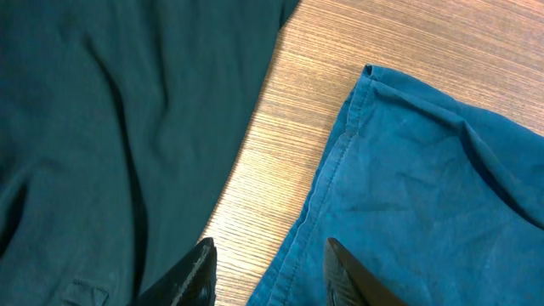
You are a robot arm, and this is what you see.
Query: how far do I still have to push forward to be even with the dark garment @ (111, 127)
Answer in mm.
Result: 132
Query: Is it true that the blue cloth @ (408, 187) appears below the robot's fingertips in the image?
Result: no
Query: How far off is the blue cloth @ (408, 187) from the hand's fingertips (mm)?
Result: 205
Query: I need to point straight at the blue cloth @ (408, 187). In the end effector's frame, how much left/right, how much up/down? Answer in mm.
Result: 127 right, 69 down
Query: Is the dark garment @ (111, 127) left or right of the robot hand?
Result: left
